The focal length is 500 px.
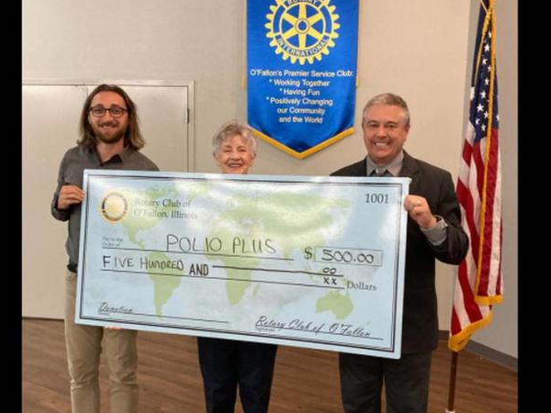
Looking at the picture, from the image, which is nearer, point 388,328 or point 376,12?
point 388,328

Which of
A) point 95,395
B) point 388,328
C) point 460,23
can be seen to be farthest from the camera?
point 460,23

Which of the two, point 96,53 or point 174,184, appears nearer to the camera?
point 174,184

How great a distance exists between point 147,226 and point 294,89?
2.49 m

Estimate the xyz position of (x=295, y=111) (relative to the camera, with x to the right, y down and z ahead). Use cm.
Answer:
(16, -77, 410)

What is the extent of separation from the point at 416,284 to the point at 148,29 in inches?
133

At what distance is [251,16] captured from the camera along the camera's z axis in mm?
4077

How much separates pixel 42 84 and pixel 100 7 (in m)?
0.83

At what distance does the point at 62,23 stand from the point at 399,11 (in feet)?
9.17

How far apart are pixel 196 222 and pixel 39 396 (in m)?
1.89

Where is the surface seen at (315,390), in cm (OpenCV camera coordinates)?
(25, 115, 315)

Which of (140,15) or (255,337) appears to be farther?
(140,15)

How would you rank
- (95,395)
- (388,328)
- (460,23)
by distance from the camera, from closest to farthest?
(388,328) < (95,395) < (460,23)

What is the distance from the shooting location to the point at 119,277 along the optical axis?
1.94 metres

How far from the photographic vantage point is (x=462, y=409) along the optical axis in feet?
9.71

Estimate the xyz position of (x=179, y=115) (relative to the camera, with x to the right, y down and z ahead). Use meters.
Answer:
(-0.81, -0.77, 4.24)

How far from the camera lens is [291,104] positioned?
162 inches

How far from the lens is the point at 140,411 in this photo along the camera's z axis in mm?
2798

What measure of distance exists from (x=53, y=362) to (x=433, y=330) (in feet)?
9.30

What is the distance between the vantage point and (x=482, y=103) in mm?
2668

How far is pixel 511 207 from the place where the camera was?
3707 millimetres

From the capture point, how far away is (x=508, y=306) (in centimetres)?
371

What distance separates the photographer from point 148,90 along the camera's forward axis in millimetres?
4248
